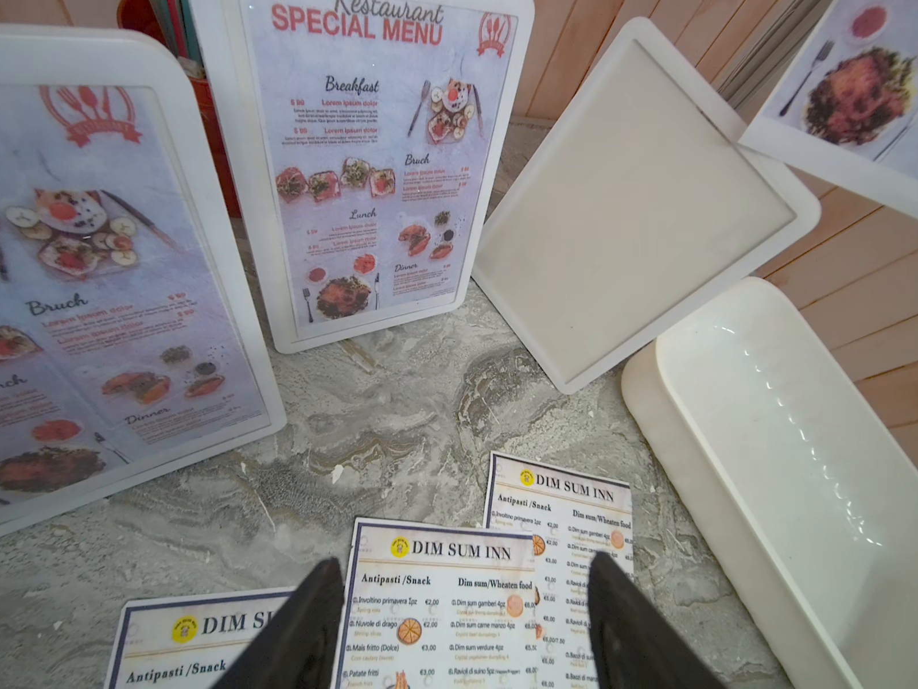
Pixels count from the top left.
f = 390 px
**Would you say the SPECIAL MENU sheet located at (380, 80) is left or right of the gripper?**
For the SPECIAL MENU sheet located at (380, 80), it's left.

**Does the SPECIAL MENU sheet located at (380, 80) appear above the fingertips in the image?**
Yes.

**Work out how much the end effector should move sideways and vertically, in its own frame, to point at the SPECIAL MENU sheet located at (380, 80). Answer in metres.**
The sideways and vertical offset from the gripper's axis to the SPECIAL MENU sheet located at (380, 80) is 0.04 metres to the left and 0.12 metres up.

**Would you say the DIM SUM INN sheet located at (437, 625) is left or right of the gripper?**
For the DIM SUM INN sheet located at (437, 625), it's left.

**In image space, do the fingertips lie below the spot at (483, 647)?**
No.

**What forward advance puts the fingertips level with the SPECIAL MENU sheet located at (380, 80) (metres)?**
Approximately 0.17 metres.

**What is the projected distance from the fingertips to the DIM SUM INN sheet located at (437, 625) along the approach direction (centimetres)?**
About 9 centimetres.

